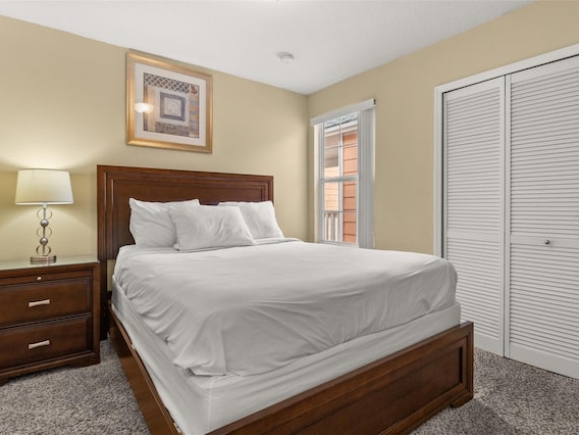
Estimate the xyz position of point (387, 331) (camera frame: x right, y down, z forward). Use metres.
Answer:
(0.47, 0.54, 1.67)

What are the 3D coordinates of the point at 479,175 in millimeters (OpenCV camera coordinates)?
(1544, -344, 2860)

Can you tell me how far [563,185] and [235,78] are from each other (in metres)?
3.11

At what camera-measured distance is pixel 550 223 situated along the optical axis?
2452 millimetres

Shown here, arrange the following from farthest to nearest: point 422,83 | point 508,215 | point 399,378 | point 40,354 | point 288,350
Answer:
point 422,83 → point 508,215 → point 40,354 → point 399,378 → point 288,350

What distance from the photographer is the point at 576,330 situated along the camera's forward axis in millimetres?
2326

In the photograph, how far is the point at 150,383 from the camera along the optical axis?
1.53m

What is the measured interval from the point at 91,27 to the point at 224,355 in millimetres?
2920

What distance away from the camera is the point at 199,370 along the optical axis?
118 centimetres

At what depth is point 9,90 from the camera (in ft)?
8.59

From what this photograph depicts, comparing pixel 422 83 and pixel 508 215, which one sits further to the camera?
pixel 422 83

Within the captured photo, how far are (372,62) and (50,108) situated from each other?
2928 mm

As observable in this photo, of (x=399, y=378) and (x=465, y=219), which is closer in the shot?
(x=399, y=378)

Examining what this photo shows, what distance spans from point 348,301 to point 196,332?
0.65 meters

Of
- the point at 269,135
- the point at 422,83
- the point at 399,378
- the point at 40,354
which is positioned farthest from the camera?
the point at 269,135

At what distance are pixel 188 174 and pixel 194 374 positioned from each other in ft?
8.17

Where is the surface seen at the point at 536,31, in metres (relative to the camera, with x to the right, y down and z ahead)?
(1.75, -1.32, 2.50)

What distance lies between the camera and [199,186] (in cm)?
348

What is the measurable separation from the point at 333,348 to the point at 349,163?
290 centimetres

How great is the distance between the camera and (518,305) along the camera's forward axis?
2626mm

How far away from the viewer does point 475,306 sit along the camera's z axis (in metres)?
2.90

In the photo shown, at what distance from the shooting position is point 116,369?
2390 millimetres

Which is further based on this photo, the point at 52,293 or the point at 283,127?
the point at 283,127
